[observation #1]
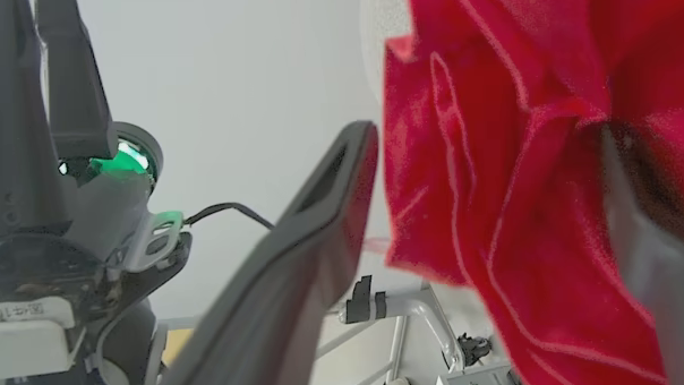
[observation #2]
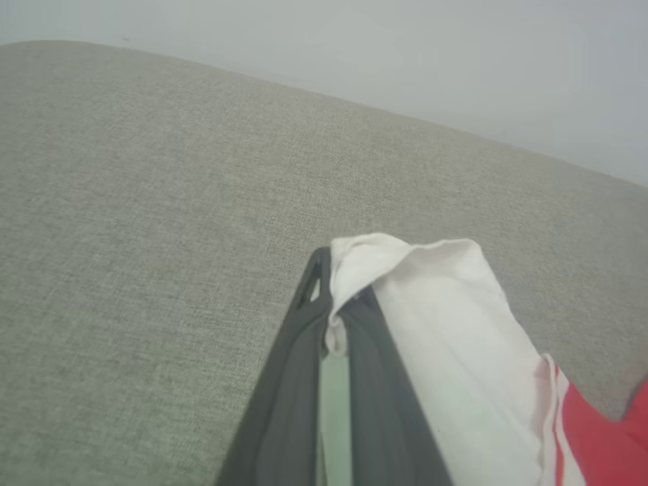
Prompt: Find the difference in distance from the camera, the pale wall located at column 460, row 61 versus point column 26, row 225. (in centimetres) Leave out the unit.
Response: 29.2

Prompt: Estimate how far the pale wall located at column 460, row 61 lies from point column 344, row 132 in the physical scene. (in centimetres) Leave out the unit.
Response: 30.3

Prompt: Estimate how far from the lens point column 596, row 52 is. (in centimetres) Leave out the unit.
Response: 43.0

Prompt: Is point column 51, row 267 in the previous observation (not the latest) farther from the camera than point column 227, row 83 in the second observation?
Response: nope

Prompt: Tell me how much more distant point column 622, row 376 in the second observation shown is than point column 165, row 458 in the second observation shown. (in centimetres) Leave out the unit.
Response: 4.9

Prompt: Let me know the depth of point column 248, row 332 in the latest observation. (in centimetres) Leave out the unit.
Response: 16.1

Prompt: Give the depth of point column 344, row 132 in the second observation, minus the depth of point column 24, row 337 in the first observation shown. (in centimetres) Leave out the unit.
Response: 10.6

